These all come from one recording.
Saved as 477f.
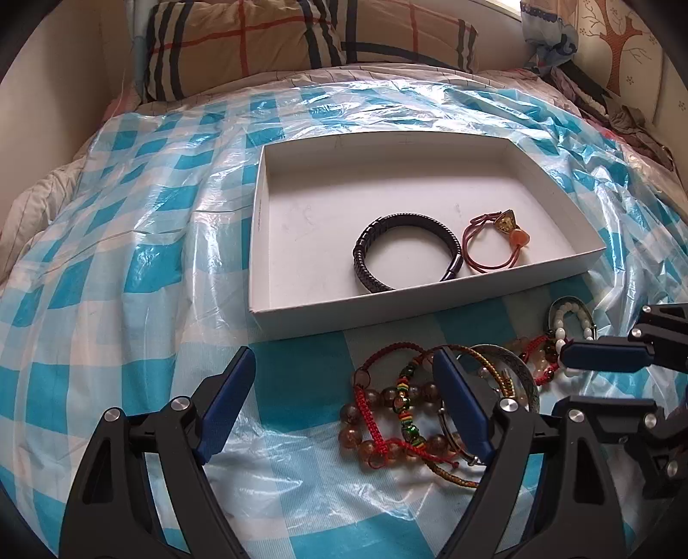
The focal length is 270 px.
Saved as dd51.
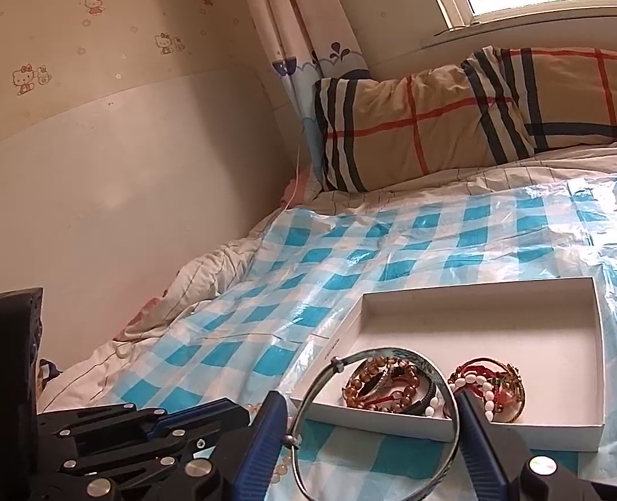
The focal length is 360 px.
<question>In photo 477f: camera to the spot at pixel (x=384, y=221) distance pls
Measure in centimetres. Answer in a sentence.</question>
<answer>The camera sees the spot at pixel (x=384, y=221) at a depth of 19.2 cm.</answer>
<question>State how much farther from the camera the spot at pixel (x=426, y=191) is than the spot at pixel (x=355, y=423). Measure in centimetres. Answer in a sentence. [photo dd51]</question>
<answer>The camera's distance to the spot at pixel (x=426, y=191) is greater than its distance to the spot at pixel (x=355, y=423) by 59.2 cm.</answer>
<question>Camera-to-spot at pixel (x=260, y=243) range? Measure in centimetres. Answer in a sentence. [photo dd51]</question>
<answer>The image puts the spot at pixel (x=260, y=243) at a depth of 93.4 cm.</answer>
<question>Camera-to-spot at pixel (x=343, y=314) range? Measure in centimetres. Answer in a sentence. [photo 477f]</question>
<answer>Relative to the camera, the spot at pixel (x=343, y=314) sits at a depth of 13.6 cm.</answer>
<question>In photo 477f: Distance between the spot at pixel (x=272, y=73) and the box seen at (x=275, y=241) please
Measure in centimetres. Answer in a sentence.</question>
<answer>The vector from the spot at pixel (x=272, y=73) to the box seen at (x=275, y=241) has a length of 70.8 cm.</answer>
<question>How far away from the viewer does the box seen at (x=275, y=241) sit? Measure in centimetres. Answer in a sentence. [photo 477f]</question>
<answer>By my estimate, the box seen at (x=275, y=241) is 19.7 cm from the camera.</answer>
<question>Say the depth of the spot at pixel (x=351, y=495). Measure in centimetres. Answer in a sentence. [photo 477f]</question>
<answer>Along the camera's viewing axis, the spot at pixel (x=351, y=495) is 9.1 cm out.</answer>
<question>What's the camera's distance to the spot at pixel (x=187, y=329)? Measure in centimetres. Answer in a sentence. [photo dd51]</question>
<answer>From the lens, the spot at pixel (x=187, y=329) is about 66.3 cm away.</answer>
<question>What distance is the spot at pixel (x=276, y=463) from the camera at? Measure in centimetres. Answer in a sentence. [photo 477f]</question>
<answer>Along the camera's viewing axis, the spot at pixel (x=276, y=463) is 10.1 cm out.</answer>
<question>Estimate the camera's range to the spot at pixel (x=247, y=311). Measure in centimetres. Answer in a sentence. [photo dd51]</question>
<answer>Measured from the camera, the spot at pixel (x=247, y=311) is 64.9 cm away.</answer>
